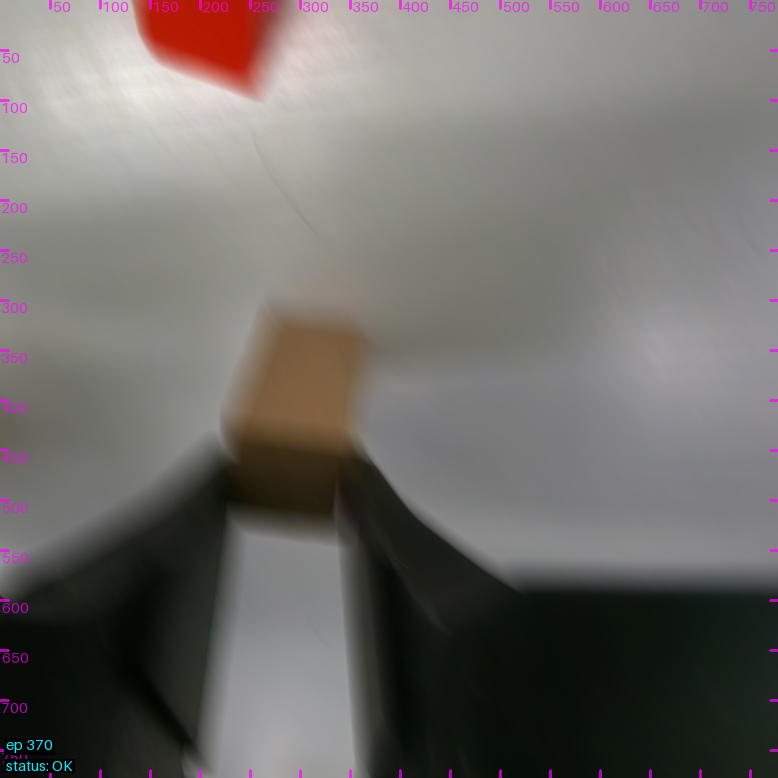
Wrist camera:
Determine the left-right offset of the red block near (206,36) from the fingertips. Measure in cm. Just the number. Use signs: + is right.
-1.7
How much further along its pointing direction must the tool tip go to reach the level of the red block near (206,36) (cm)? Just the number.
5.6
